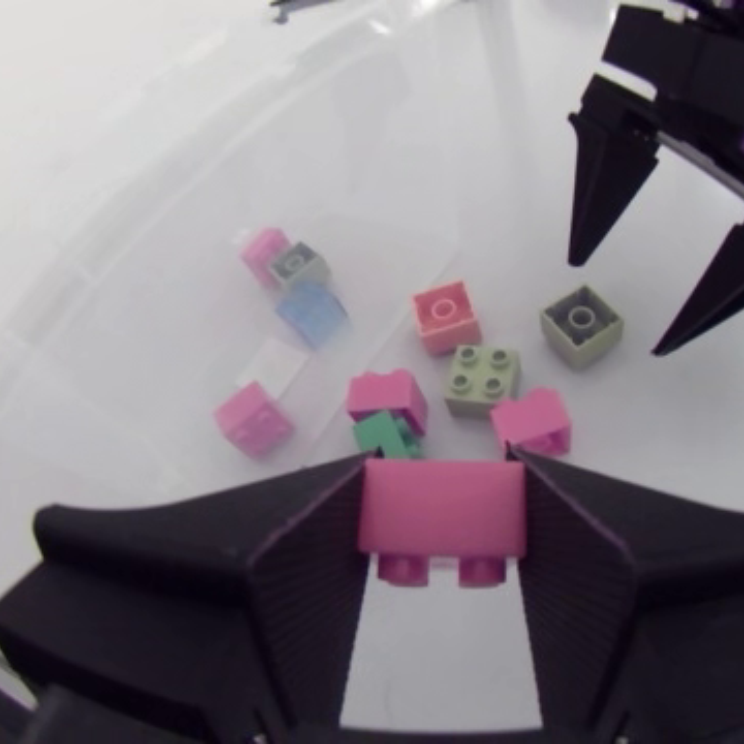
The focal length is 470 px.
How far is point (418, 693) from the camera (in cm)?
15.8
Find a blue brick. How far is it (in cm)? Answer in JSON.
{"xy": [306, 319], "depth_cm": 28.8}
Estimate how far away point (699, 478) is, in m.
0.187
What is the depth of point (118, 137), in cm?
46.6
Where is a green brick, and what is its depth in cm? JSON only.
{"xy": [486, 368], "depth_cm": 22.8}
